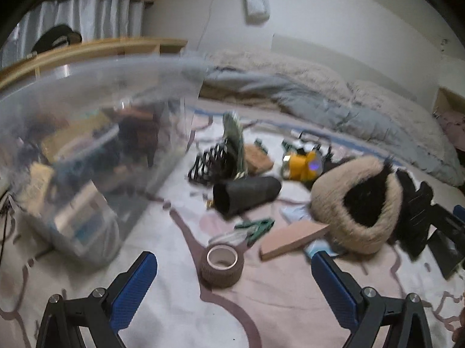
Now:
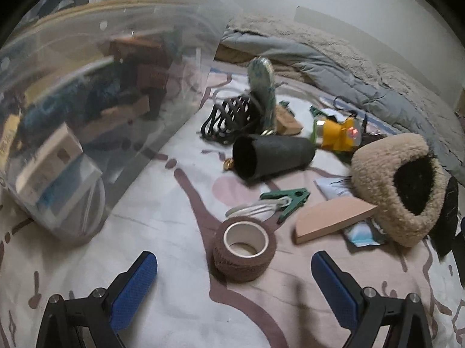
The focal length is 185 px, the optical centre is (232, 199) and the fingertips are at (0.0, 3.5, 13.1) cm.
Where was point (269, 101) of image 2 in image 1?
[239, 150]
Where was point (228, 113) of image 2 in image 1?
[208, 162]
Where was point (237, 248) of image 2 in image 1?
[217, 264]
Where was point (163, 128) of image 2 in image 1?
[158, 174]
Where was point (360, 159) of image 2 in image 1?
[317, 188]
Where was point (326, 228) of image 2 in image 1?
[285, 246]
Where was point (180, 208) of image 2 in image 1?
[176, 239]
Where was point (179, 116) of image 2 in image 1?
[170, 161]
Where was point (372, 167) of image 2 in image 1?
[325, 194]
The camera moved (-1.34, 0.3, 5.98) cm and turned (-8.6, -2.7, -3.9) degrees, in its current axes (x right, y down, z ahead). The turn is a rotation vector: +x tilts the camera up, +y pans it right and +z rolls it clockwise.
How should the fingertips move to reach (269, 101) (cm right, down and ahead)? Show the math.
In image 1: (239, 150)
Lens distortion: too large to triangulate
Depth by eye ≈ 18.9 cm
Right of the camera ≈ 4.3 cm
Down from the camera ≈ -11.4 cm
Offset = (right, down, depth) - fingertips = (4.3, -11.4, 18.9) - (0.0, 3.5, 13.1) = (4.3, -14.9, 5.8) cm
If I closed now, would that point be between the fingertips? no
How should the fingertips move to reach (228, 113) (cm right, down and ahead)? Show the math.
In image 1: (208, 162)
Lens distortion: too large to triangulate
Depth by eye ≈ 20.6 cm
Right of the camera ≈ -0.5 cm
Down from the camera ≈ -10.4 cm
Offset = (right, down, depth) - fingertips = (-0.5, -10.4, 20.6) - (0.0, 3.5, 13.1) = (-0.5, -13.9, 7.5) cm
If I closed now, would that point be between the fingertips? no
